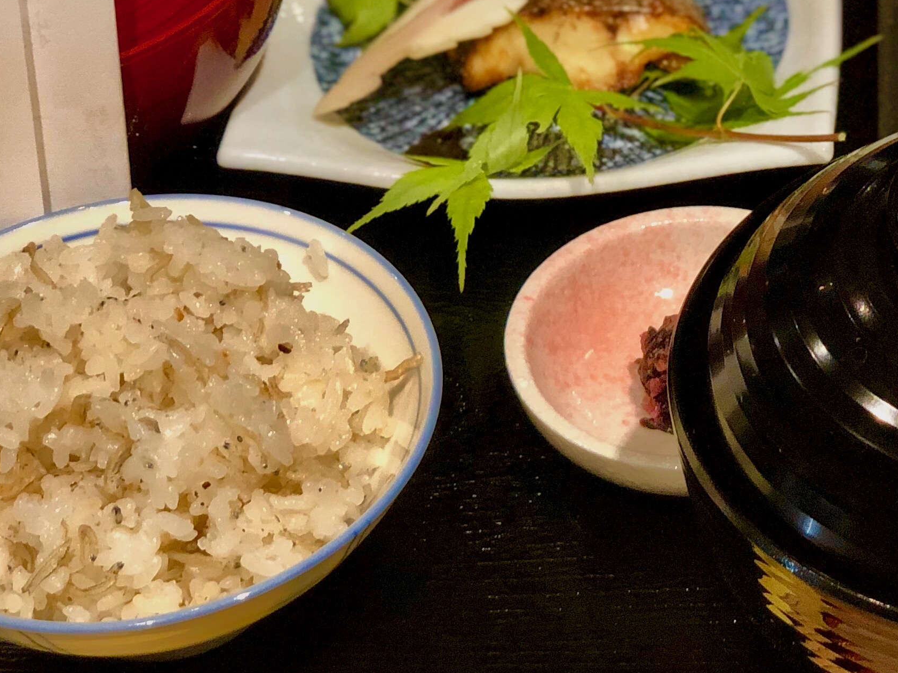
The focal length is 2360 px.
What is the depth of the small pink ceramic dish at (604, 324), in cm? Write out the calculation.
Endpoints: (681, 207), (618, 484)
True span ≈ 6.2 cm
Apparent span = sqrt((681 - 618)^2 + (484 - 207)^2) = 284 px
Depth = focal length * true span / apparent span = 2360 * 6.2 / 284 = 51.5 cm
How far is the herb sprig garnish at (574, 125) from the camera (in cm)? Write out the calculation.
Endpoints: (355, 227), (874, 40)
True span ≈ 12.8 cm
Apparent span = sqrt((874 - 355)^2 + (227 - 40)^2) = 552 px
Depth = focal length * true span / apparent span = 2360 * 12.8 / 552 = 54.7 cm
